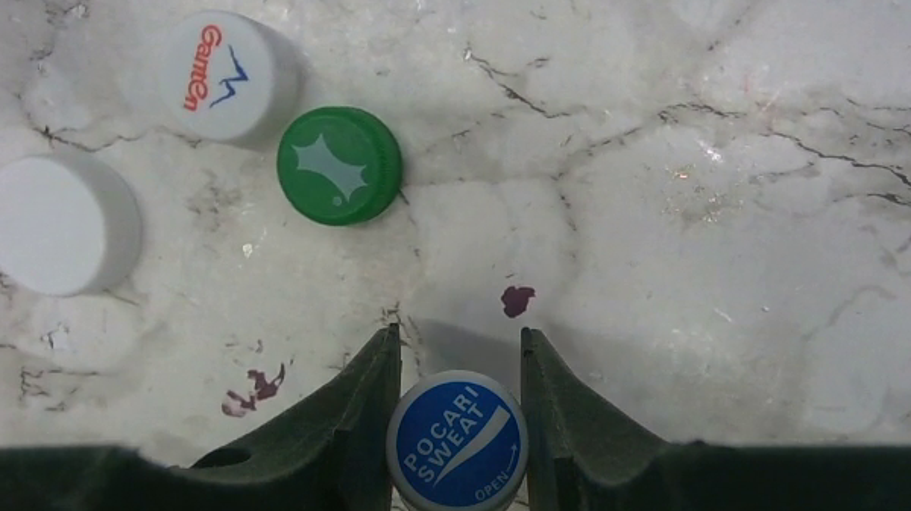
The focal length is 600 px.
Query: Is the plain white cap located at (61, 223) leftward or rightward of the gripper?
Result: left
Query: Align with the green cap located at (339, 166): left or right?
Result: left
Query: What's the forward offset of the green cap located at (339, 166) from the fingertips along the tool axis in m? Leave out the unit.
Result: 0.03
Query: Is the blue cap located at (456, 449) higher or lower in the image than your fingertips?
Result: lower
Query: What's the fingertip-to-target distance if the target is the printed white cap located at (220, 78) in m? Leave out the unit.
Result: 0.09
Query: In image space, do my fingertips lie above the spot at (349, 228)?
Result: no
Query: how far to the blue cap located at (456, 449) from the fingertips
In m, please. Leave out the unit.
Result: 0.04
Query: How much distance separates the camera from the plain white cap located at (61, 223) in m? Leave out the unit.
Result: 0.16
